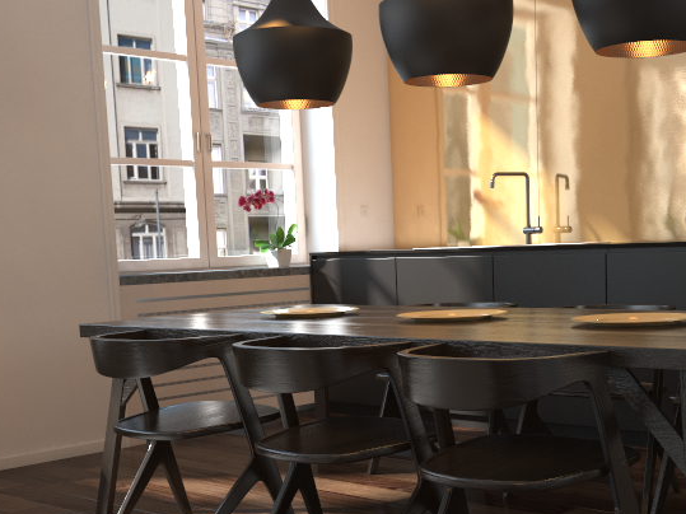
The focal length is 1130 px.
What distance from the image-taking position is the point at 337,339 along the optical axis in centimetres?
311

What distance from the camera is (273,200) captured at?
6173 mm

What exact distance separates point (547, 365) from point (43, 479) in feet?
9.72

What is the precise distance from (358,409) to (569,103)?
195 cm

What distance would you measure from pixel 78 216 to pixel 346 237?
170 cm

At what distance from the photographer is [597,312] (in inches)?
142

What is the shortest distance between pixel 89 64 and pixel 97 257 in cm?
87

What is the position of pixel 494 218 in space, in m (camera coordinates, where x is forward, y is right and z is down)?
(6.19, 0.83, -0.21)

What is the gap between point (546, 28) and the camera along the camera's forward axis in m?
5.91

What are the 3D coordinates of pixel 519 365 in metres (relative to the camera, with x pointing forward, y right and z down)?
(2.36, 0.38, 0.23)

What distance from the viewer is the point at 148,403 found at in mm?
3750

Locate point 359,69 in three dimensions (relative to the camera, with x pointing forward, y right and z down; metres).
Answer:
(6.57, 0.10, -1.05)

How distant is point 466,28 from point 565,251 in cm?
191

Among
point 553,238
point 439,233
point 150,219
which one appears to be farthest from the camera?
point 150,219

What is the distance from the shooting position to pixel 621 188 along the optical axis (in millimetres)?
5606

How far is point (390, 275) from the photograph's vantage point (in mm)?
5803

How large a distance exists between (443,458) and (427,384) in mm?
302

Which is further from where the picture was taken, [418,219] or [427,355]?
[418,219]

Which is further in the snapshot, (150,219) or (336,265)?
(150,219)

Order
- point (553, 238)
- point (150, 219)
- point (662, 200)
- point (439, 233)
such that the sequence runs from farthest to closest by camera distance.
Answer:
point (150, 219) → point (439, 233) → point (553, 238) → point (662, 200)

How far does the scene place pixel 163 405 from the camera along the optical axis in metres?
5.56

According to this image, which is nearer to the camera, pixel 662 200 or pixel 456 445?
pixel 456 445

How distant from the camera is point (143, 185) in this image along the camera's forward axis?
174 ft
